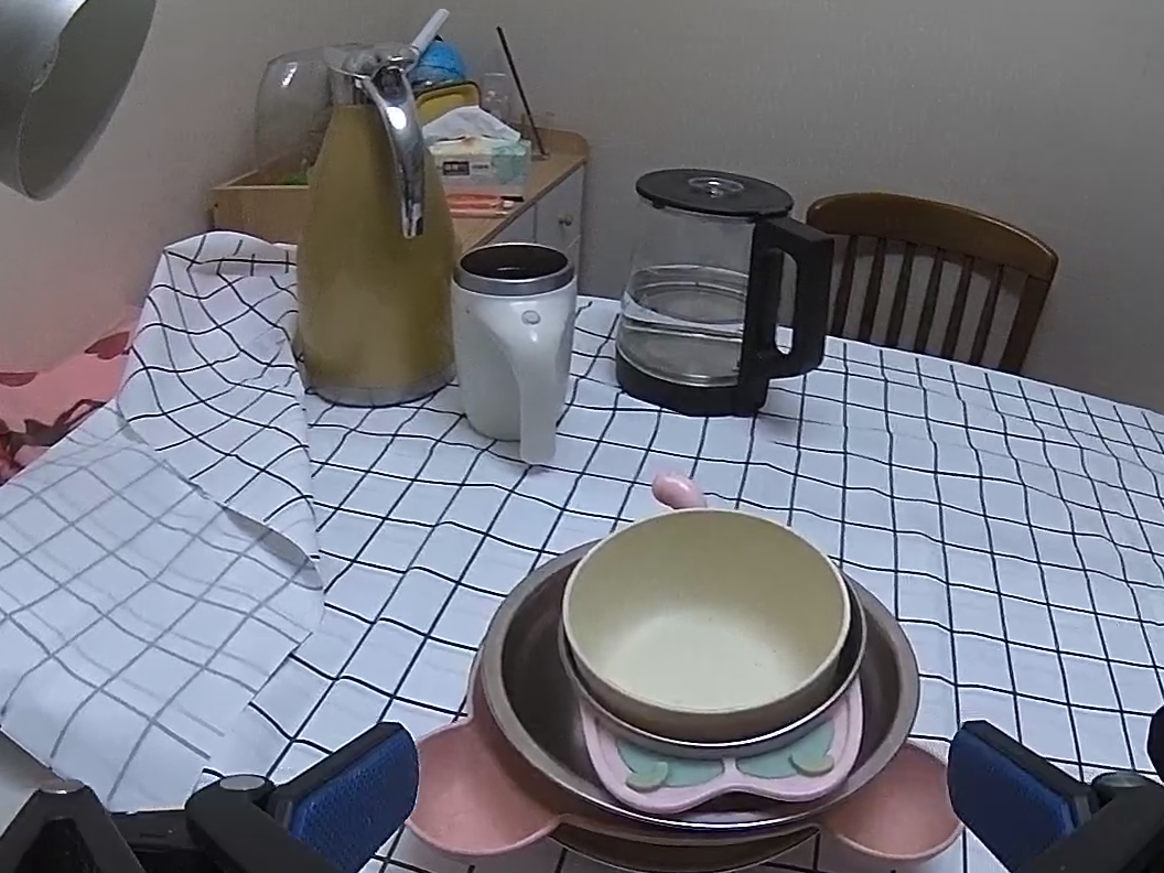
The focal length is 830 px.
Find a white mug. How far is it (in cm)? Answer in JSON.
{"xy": [513, 306], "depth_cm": 53.7}
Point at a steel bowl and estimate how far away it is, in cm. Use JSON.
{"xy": [530, 700], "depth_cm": 33.1}
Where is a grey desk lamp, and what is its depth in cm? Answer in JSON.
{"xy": [60, 78], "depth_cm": 30.0}
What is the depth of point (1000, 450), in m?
0.69
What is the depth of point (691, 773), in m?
0.28
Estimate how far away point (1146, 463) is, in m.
0.71
